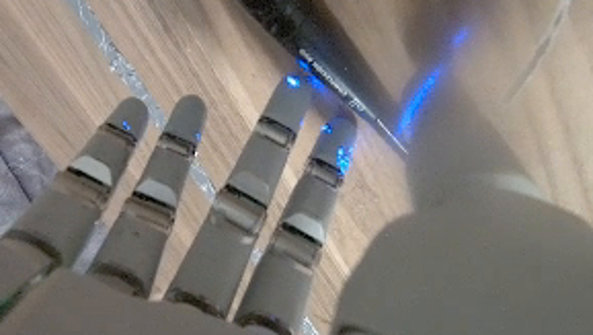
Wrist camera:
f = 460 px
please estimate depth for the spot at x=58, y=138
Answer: 39.9 centimetres
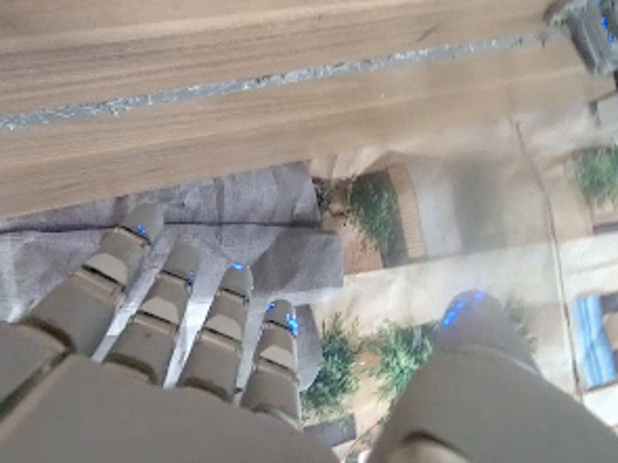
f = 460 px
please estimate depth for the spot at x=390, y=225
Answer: 64.5 centimetres
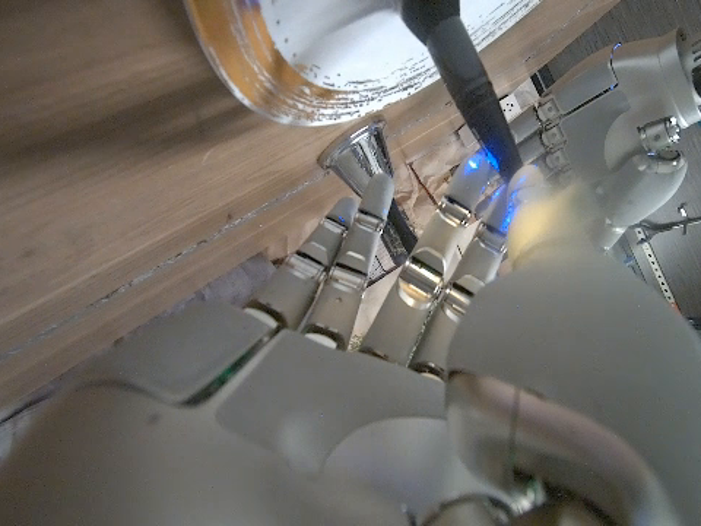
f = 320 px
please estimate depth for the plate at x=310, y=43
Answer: 13.8 centimetres
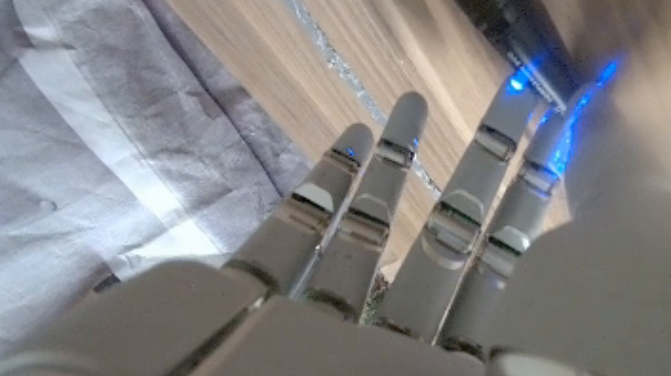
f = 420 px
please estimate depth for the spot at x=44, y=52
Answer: 44.2 centimetres
